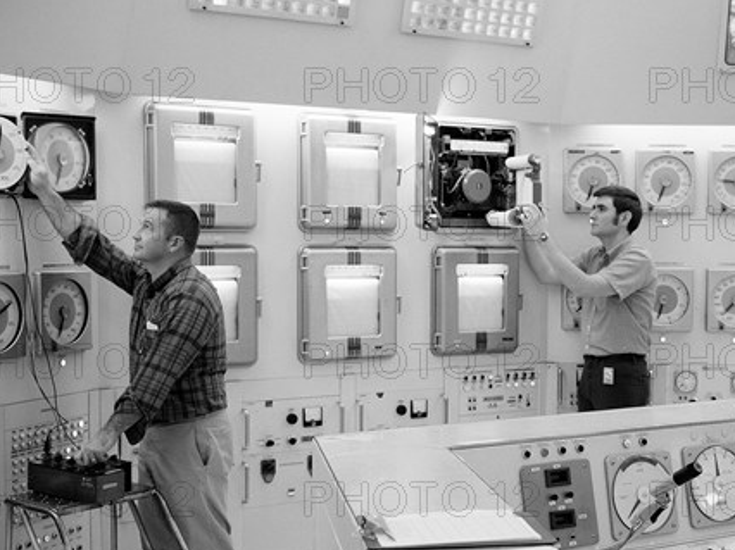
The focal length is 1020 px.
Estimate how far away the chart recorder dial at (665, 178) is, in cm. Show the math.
Opposite edges: (668, 150), (668, 213)
Actual span across the line of sight ≈ 29.8 cm
Span in pixels = 213 − 150 = 63 px
Depth = focal length × actual span ÷ span in pixels = 1020 × 29.8 ÷ 63 = 482.5 cm
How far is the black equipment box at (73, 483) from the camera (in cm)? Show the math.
Opposite edges: (26, 479), (131, 481)
Actual span across the line of sight ≈ 33.8 cm
Span in pixels = √((131 − 26)² + (481 − 479)²) = 105 px
Depth = focal length × actual span ÷ span in pixels = 1020 × 33.8 ÷ 105 = 328.3 cm
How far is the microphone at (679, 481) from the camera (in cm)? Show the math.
Opposite edges: (652, 496), (701, 464)
Actual span across the line of sight ≈ 13.1 cm
Span in pixels = √((701 − 652)² + (496 − 464)²) = 59 px
Depth = focal length × actual span ÷ span in pixels = 1020 × 13.1 ÷ 59 = 226.5 cm
